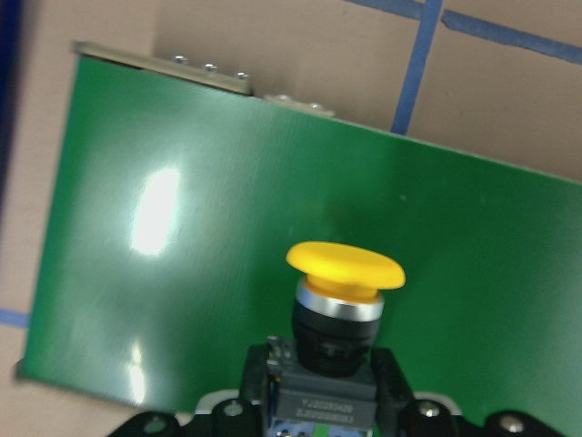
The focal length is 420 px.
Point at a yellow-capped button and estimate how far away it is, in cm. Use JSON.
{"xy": [350, 273], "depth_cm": 13.8}
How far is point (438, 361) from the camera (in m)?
0.21
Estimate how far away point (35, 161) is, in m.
0.26
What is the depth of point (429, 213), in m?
0.20
